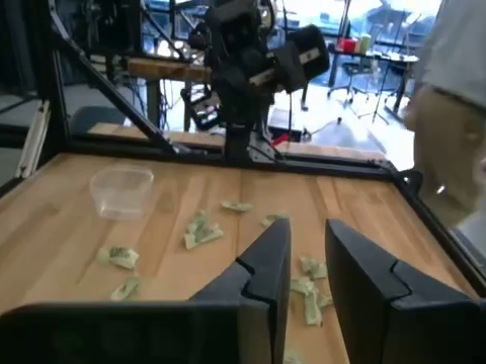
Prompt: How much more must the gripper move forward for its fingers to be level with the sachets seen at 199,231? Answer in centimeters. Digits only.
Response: 34.6

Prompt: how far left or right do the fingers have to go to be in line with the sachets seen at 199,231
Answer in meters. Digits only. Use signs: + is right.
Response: -0.138

